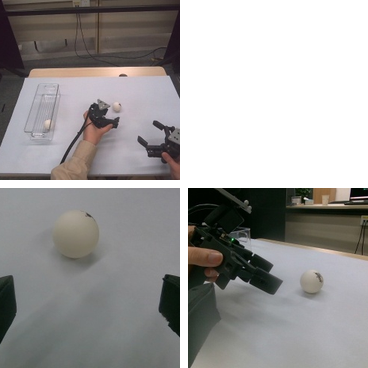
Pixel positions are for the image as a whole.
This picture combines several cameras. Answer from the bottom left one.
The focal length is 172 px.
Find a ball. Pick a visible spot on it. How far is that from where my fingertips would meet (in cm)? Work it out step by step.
Where the fingertips would meet: pixel (86, 282), depth ≈ 11.2 cm
Ball: pixel (75, 233), depth ≈ 13.0 cm
Ahead = object depth − fingertip depth = 13.0 − 11.2 = 1.8 cm
Right of the fingertips ≈ -0.6 cm
Down from the fingertips ≈ -3.6 cm
Total distance = √(ahead² + right² + down²) = √(1.8² + (-0.6)² + (-3.6)²) = 4.1 cm
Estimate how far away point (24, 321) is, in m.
0.12
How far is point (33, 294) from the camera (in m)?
0.13
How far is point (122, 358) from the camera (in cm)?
11.1
